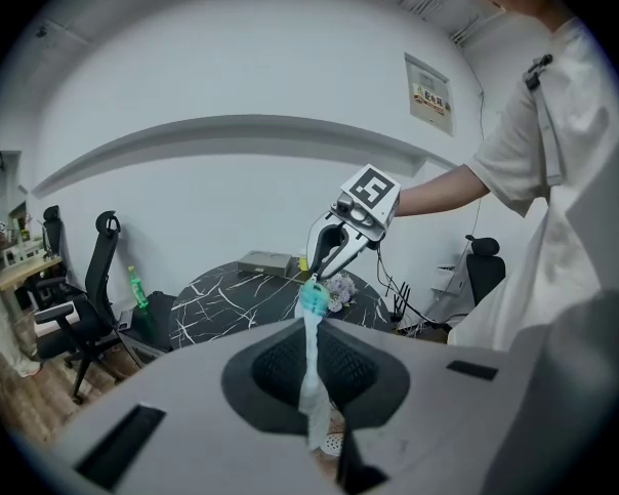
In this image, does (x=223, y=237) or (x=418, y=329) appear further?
(x=418, y=329)

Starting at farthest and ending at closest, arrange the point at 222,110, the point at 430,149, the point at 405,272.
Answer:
the point at 405,272 > the point at 430,149 > the point at 222,110

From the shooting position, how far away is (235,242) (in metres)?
0.872

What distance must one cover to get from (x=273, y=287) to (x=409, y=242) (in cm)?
93.2

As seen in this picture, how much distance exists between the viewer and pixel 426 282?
3.603 ft

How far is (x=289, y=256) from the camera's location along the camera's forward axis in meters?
0.838

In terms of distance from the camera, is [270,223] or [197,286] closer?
[197,286]

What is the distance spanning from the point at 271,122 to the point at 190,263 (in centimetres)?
98.4

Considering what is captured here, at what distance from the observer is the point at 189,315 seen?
38.9cm

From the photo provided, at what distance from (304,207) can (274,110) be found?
20.90 inches

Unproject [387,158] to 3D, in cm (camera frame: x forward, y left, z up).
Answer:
(85.1, -50.5, 57.0)

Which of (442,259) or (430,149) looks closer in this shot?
(430,149)

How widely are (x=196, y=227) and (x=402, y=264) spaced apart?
1.385 m

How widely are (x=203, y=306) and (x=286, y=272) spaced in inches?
14.92

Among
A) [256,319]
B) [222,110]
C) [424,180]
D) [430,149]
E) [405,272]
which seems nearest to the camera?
[256,319]

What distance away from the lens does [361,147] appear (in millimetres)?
811

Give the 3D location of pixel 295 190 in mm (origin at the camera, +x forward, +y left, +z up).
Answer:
(837, 77, 324)

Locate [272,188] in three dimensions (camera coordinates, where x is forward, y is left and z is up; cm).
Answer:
(81.6, 20.8, 33.2)

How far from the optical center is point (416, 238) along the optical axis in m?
0.967

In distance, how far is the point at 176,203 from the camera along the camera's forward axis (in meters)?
0.746

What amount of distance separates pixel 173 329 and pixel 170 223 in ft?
2.531

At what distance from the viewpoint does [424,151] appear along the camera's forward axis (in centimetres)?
71.7

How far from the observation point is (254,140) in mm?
724
